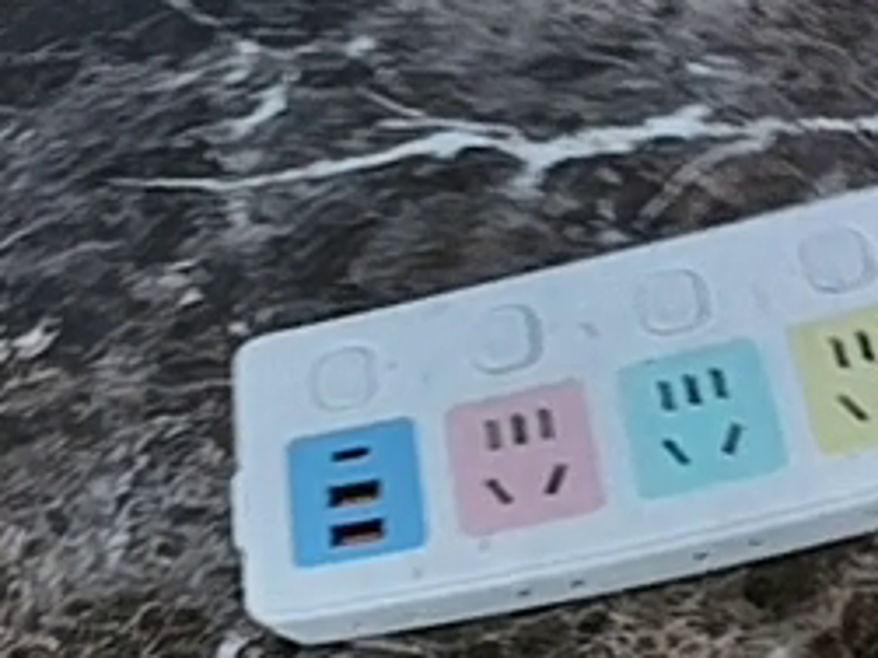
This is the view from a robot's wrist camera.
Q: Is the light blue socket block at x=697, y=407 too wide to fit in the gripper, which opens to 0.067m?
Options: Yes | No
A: No
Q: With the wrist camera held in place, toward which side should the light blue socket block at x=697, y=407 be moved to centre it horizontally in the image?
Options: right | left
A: left
